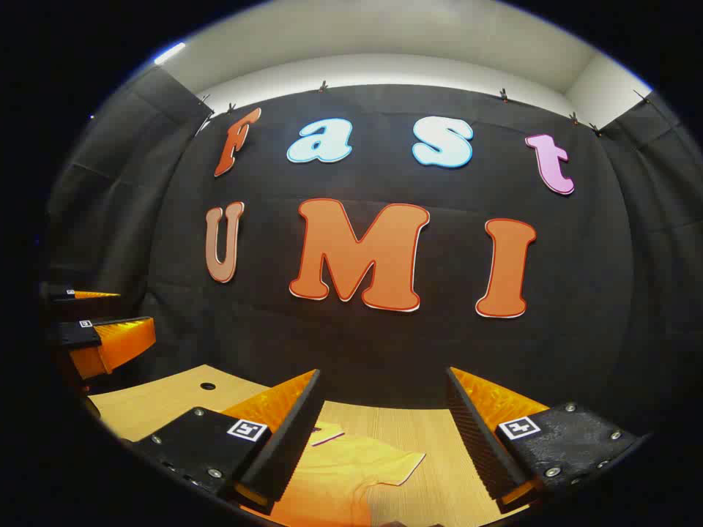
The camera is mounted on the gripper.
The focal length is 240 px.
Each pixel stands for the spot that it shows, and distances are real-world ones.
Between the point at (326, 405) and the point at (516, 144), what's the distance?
A straight line from the point at (326, 405) to the point at (516, 144) would be 1108 millimetres long.

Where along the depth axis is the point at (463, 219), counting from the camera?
The image puts the point at (463, 219) at a depth of 530 millimetres.

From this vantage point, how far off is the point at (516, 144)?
The camera sees the point at (516, 144) at a depth of 524 millimetres.

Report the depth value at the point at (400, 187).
The distance between the lens and the point at (400, 187) is 575 millimetres.

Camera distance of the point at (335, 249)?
Seen from the camera, the point at (335, 249) lies at a depth of 586 millimetres.

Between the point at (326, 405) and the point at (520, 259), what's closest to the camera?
Comparing how far the point at (326, 405) and the point at (520, 259) are from the camera, the nearer is the point at (520, 259).

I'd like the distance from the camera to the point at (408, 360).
The scene depth at the point at (408, 360) is 555 millimetres.

